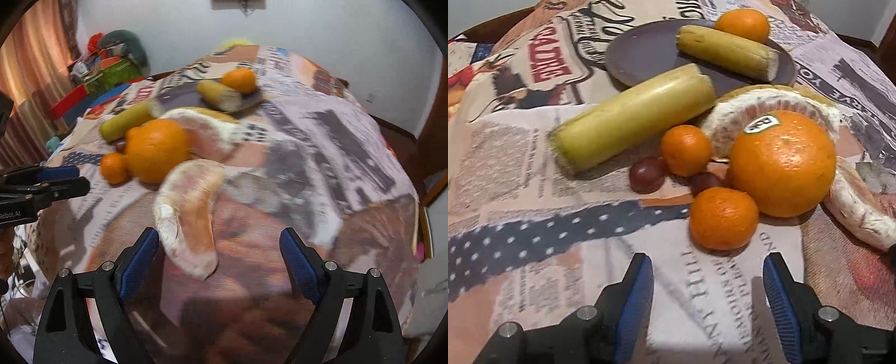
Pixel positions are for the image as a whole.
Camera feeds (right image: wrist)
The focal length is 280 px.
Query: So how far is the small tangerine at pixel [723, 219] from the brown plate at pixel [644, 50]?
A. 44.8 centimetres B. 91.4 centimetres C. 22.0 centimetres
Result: C
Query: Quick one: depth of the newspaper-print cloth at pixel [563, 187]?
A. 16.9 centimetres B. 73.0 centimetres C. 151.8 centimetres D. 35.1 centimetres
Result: A
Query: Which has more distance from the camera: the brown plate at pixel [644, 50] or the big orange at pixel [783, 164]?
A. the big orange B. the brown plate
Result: B
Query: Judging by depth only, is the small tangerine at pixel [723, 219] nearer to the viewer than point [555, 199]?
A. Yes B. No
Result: A
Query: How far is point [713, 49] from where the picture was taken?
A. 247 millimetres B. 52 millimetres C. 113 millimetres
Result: A
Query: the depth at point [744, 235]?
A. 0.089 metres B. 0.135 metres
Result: B
